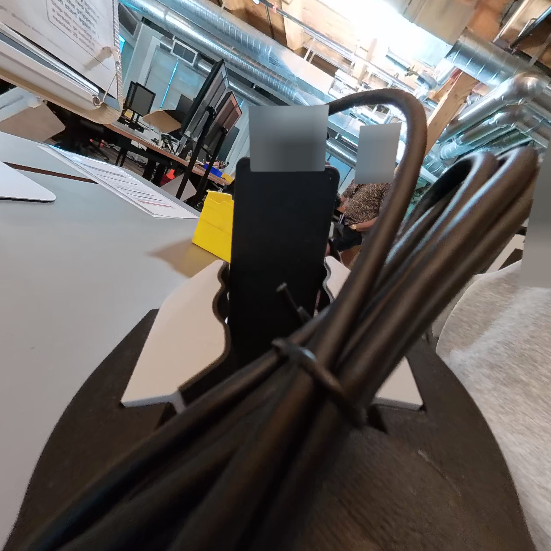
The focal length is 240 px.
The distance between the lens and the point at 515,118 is 205.4 cm.
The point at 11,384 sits 12.4 cm from the camera.
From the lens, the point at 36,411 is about 12.0 cm away.
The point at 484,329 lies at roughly 26.2 cm from the camera.
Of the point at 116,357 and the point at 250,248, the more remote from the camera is the point at 250,248.
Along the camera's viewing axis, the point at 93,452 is 5.1 cm out.
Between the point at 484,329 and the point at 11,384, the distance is 39.2 cm.
